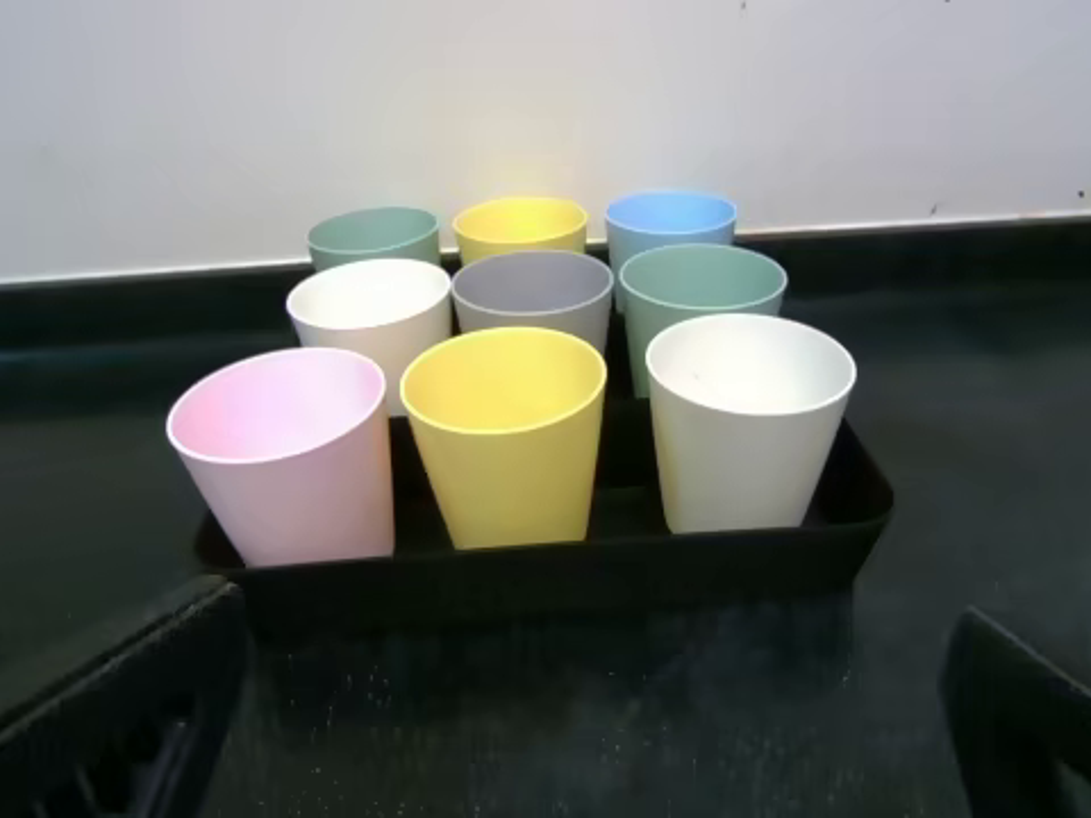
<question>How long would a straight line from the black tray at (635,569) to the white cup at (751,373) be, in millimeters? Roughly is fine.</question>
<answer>92 millimetres</answer>
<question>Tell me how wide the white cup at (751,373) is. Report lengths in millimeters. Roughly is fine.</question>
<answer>63 millimetres</answer>
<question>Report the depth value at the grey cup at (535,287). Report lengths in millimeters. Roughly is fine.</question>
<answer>358 millimetres</answer>
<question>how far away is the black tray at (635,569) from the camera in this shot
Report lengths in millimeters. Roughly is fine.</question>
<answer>266 millimetres</answer>
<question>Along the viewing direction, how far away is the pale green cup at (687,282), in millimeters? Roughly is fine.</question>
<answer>366 millimetres</answer>
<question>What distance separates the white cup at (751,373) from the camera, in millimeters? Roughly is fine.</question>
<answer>295 millimetres</answer>
